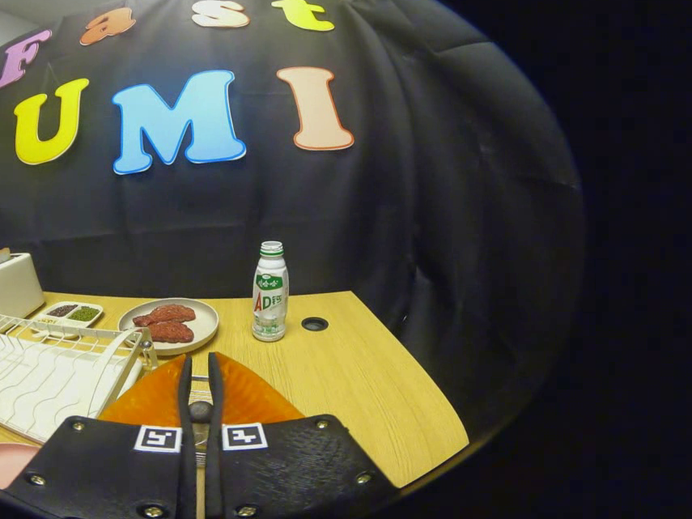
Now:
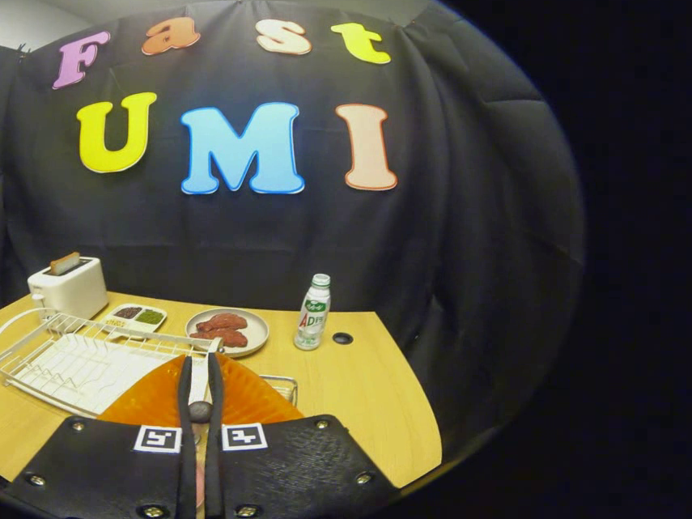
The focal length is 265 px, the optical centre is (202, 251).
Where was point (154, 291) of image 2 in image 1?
[94, 288]
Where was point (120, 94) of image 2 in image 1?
[55, 84]
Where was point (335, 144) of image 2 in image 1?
[279, 106]
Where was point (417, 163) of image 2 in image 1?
[374, 121]
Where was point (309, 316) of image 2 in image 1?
[263, 297]
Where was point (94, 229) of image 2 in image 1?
[29, 224]
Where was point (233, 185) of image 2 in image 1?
[167, 159]
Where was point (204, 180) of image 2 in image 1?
[136, 158]
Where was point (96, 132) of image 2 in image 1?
[31, 124]
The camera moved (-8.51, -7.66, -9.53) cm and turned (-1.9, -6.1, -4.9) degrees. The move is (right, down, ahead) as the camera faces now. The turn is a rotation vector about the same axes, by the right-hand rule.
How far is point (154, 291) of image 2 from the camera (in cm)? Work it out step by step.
Match in image 1: (94, 288)
Lens distortion: too large to triangulate
Estimated depth ≈ 85.7 cm
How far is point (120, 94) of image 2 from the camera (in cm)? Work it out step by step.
Match in image 1: (55, 84)
Lens distortion: too large to triangulate
Estimated depth ≈ 71.8 cm
